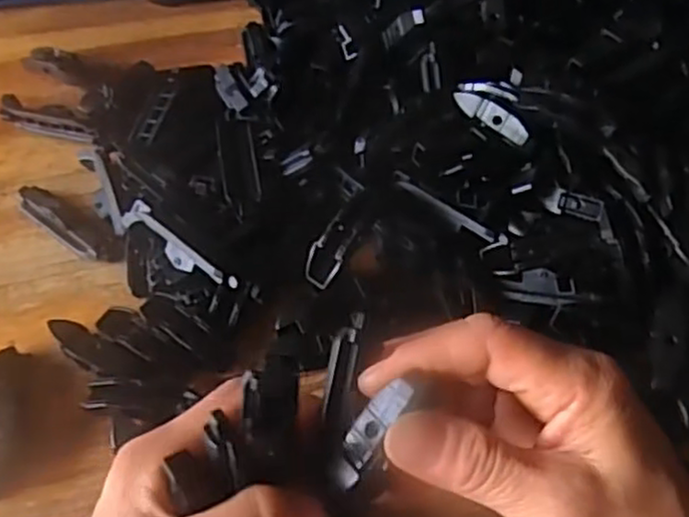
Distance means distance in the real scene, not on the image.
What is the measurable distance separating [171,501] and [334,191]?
7.99 inches

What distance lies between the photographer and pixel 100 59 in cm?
47.7

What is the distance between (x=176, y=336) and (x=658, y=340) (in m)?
0.23

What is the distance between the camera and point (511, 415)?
251 mm

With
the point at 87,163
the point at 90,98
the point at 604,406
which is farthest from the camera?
the point at 90,98

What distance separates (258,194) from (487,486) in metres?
0.20

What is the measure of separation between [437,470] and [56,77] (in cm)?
37.6

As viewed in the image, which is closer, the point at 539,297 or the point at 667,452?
the point at 667,452

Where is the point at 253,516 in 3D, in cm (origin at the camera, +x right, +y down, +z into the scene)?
(-2.5, 7.2, 20.3)

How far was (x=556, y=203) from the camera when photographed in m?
0.37

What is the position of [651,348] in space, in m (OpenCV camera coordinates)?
(0.143, 0.042, 0.326)

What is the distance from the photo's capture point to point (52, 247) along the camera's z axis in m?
0.40

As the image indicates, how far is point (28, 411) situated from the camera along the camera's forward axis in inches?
13.31

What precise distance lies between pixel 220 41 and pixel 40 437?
28.7cm

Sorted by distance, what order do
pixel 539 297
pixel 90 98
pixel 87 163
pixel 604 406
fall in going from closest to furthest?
pixel 604 406 → pixel 539 297 → pixel 87 163 → pixel 90 98

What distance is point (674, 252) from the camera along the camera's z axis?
33.7 centimetres

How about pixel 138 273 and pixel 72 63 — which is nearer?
pixel 138 273

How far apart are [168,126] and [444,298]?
7.38 inches

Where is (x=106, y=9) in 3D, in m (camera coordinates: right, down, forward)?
(-0.170, -0.178, 0.519)

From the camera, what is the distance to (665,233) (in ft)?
1.12

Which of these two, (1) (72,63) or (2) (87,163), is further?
(1) (72,63)

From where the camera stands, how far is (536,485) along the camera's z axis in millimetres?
206

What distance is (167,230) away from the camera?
1.193 ft
